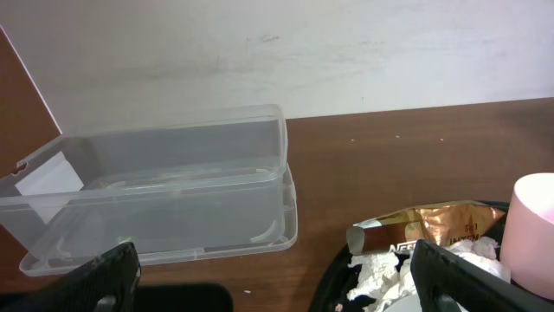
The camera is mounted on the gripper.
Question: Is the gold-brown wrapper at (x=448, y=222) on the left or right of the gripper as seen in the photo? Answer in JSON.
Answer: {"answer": "right"}

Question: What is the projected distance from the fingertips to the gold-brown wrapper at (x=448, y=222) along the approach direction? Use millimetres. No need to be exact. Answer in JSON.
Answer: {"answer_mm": 139}

